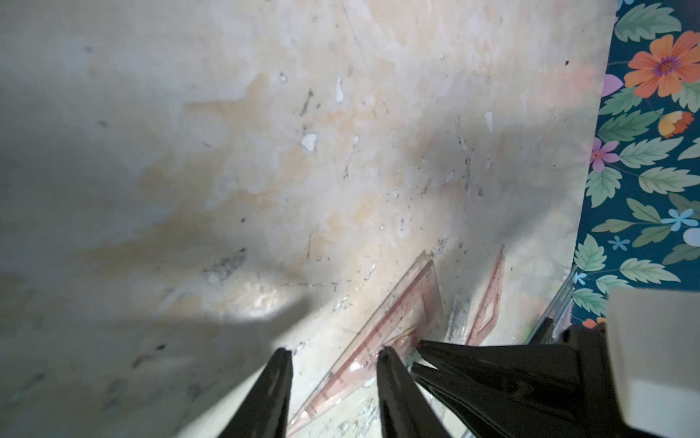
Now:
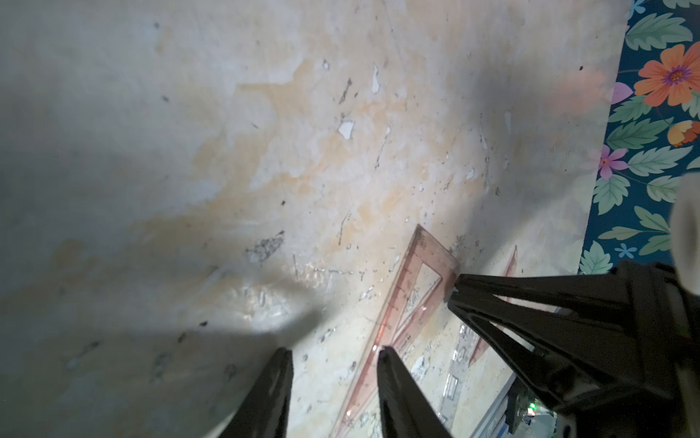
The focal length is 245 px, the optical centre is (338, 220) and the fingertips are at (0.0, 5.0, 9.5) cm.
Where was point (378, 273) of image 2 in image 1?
[353, 282]
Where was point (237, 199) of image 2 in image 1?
[191, 220]
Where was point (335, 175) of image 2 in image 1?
[300, 187]
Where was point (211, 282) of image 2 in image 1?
[166, 305]
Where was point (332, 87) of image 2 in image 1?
[291, 99]
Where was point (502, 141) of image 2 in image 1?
[483, 142]
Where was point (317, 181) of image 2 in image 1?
[280, 195]
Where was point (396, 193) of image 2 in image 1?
[369, 201]
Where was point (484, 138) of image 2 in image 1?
[463, 140]
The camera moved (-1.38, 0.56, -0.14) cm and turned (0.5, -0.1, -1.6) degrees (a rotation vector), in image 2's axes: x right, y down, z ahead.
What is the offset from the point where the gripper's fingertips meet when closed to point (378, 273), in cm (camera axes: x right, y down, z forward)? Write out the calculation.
Same point in image 1: (353, 282)
Lens distortion: small
With the camera's turn undone = (353, 282) rotated by (-0.5, 0.1, 1.6) degrees = (352, 285)
Shift in x = 352 - 378 = -26 px
Pixels from centre = 352 - 338 = 14 px
Depth = (focal length × move right - pixels from centre × move ahead) / shift = (245 × (-1.38) - 14 × (-0.14)) / (-26) = (-338.1 - (-1.96)) / (-26) = -336.14 / (-26) = 12.9 cm
Right of the camera ≈ 2.2 cm
Down from the camera ≈ 2.6 cm
Offset = (right, down, depth) - fingertips = (2.2, 2.6, 12.9) - (0.0, 5.0, 9.5) = (2.2, -2.4, 3.4) cm
Between the fingers? no
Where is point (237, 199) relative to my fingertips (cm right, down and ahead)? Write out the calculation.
Same point in image 1: (191, 220)
Lens distortion: small
With the camera's turn undone = (191, 220) rotated by (-0.5, 0.1, 1.6) degrees = (192, 218)
Shift in x = 192 - 237 = -45 px
Pixels from centre = 192 - 338 = -146 px
Depth = (focal length × move right - pixels from centre × move ahead) / shift = (245 × (-1.38) - (-146) × (-0.14)) / (-45) = (-338.1 - 20.44) / (-45) = -358.54 / (-45) = 8.0 cm
Right of the camera = (x - centre x) × depth / focal length = (237 - 338) × 8.0 / 245 = -3.3 cm
Down from the camera = (y - centre y) × depth / focal length = (199 - 220) × 8.0 / 245 = -0.7 cm
Offset = (right, down, depth) - fingertips = (-3.3, -0.7, 8.0) - (0.0, 5.0, 9.5) = (-3.3, -5.7, -1.5) cm
Between the fingers? no
